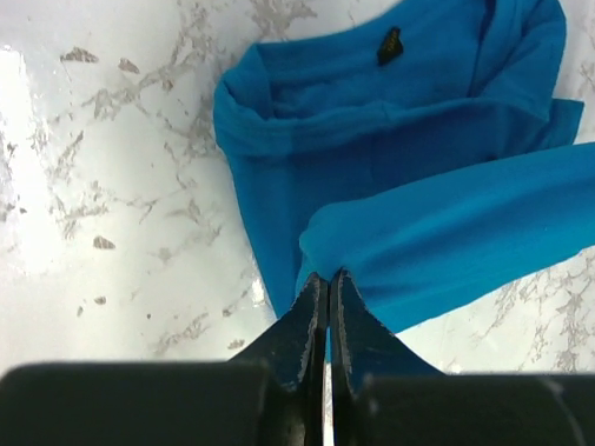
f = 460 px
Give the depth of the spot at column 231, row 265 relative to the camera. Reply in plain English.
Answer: The spot at column 231, row 265 lies at roughly 276 mm from the camera.
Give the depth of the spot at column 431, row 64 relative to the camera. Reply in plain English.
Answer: The spot at column 431, row 64 lies at roughly 266 mm from the camera.
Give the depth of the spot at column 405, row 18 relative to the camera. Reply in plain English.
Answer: The spot at column 405, row 18 lies at roughly 253 mm from the camera.
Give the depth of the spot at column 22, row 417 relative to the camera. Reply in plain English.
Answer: The spot at column 22, row 417 lies at roughly 33 mm from the camera.
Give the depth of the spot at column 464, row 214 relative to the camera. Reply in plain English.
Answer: The spot at column 464, row 214 lies at roughly 168 mm from the camera.
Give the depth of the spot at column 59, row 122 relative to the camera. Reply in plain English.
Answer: The spot at column 59, row 122 lies at roughly 219 mm from the camera.
